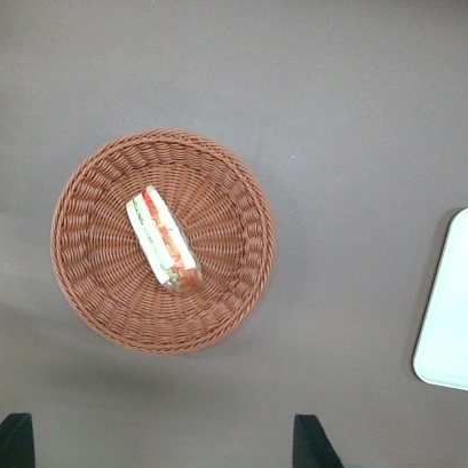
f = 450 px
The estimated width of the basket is 29 cm.
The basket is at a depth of 62 cm.
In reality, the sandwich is 5 cm wide.
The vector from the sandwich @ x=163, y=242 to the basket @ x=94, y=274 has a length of 14 cm.
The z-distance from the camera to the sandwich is 53 cm.
